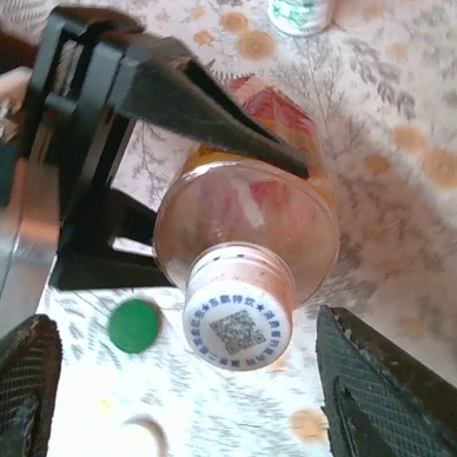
> Which vertical rule-of-thirds line is the dark green cap near (x=133, y=322) farther from: right or left?
right
> If the dark green cap near (x=133, y=322) rolls and bumps the printed code, does the printed code get pushed right or left as the camera sees it?
right
